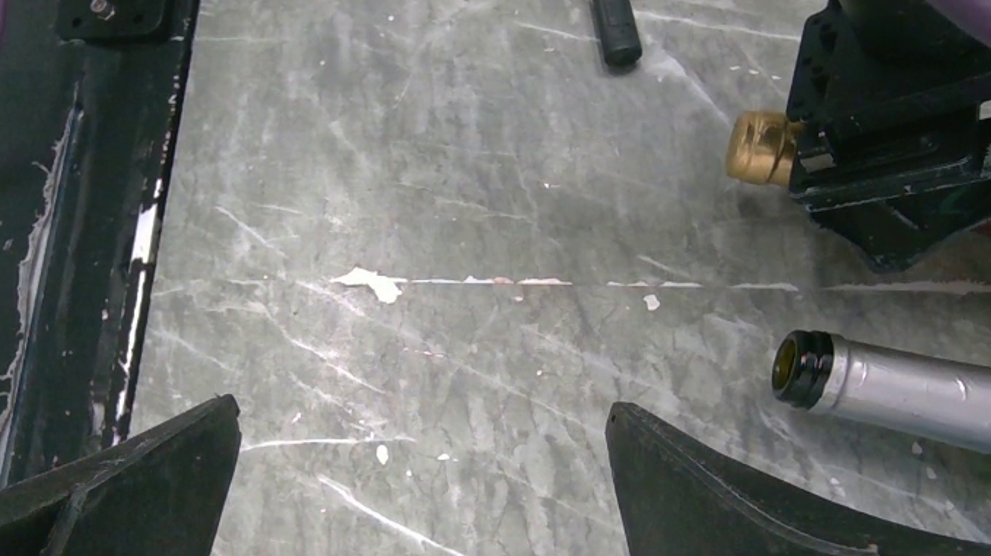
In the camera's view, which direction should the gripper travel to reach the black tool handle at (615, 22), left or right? Right.
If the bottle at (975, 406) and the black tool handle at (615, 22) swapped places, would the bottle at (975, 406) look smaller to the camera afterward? Yes.
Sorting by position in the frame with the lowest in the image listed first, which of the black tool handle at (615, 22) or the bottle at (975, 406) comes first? The bottle.
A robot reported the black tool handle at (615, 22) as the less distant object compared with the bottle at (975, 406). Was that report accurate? No.
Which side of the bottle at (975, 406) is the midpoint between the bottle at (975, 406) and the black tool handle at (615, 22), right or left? Left.
